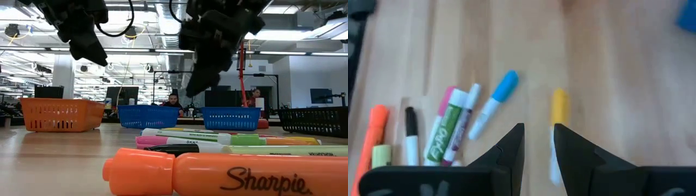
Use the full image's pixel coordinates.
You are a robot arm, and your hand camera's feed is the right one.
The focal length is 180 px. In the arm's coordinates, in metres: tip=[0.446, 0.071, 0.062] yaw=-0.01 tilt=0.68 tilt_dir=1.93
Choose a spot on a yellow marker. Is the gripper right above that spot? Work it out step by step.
Yellow marker: at (559, 107)
Spot straight below the gripper: (552, 136)
Offset right in the picture: about 0.009 m
Offset up in the picture: about 0.025 m
Picture right, in the arm's axes = (cos(yaw), sin(yaw)) = (cos(-0.01), sin(-0.01)) = (1.000, -0.010)
Picture up, in the arm's axes = (-sin(yaw), cos(yaw)) = (0.010, 1.000)
Move = offset right * picture right + offset up * picture up = 0.009 * (1.000, -0.010) + 0.025 * (0.010, 1.000) = (0.009, 0.025) m
Target = tip + move = (0.446, 0.071) + (0.009, 0.025) = (0.455, 0.096) m
Distance to move = sqrt(0.009^2 + 0.025^2) = 0.027 m
Lined up (within 0.02 m)? 0.027 >= 0.02, so no
